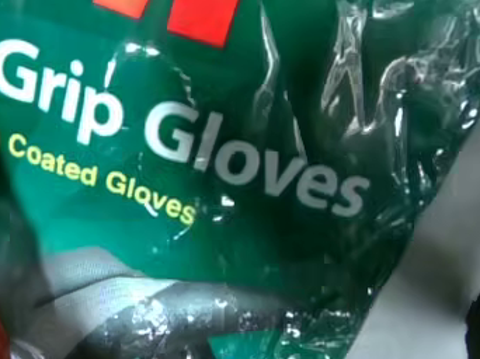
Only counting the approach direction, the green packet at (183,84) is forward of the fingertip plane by 1.7cm.
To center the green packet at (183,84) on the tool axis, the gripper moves 0.9cm left and 4.6cm up.
